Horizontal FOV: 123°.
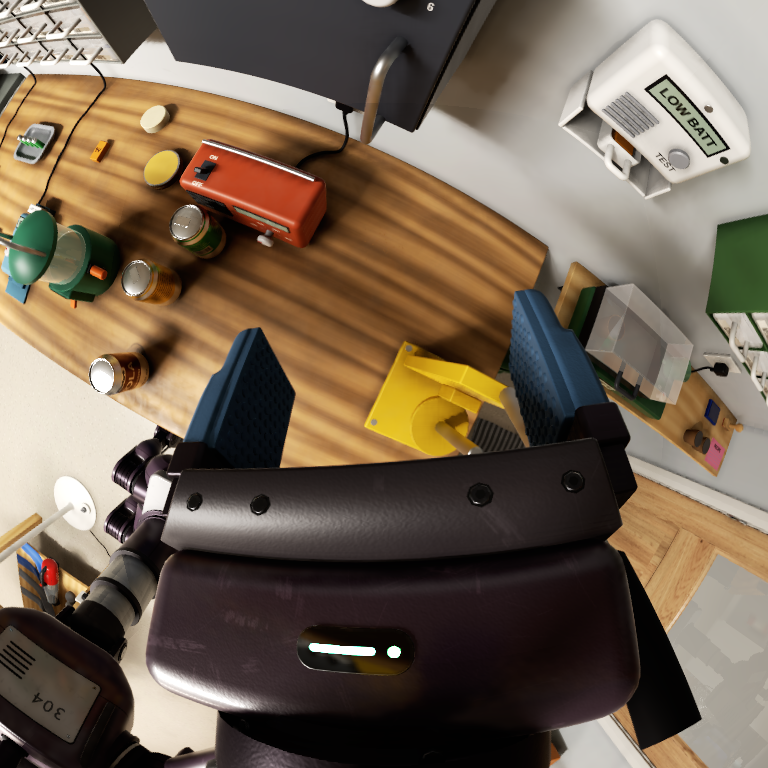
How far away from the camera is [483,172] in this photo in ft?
1.668

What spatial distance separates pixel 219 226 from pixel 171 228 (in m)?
0.091

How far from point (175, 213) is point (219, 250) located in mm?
115

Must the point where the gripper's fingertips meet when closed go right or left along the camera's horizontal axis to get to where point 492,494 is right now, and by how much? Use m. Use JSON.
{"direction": "right", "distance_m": 0.017}

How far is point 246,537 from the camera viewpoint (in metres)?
0.062

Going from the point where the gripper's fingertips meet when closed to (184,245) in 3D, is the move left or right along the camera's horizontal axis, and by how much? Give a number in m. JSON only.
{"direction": "left", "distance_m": 0.298}

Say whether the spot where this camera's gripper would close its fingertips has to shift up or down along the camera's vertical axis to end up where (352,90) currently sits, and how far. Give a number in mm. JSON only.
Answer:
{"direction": "up", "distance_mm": 253}

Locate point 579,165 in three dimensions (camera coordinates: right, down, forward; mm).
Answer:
(266, -298, 373)

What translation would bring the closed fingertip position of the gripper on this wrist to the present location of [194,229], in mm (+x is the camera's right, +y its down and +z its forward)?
(-276, -209, 303)

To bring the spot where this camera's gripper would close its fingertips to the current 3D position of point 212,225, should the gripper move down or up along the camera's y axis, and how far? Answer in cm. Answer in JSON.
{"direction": "up", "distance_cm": 22.6}

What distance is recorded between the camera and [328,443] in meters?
0.619

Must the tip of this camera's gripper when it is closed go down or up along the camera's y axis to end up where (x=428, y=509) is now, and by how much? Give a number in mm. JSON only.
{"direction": "down", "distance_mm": 36}

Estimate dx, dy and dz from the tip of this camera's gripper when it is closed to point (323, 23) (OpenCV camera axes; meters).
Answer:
(-0.048, -0.257, 0.037)

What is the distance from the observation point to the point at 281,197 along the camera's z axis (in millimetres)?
442

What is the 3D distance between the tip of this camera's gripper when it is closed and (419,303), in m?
0.502

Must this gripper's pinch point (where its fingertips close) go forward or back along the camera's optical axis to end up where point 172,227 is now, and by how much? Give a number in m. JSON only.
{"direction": "forward", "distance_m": 0.297}

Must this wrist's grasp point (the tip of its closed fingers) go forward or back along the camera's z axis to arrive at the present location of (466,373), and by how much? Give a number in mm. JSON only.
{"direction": "forward", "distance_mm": 205}

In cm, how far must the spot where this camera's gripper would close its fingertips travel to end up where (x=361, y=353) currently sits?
48.1

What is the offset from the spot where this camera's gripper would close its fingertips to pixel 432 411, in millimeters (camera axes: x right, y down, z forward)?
(59, 48, 319)

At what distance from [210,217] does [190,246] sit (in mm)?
53
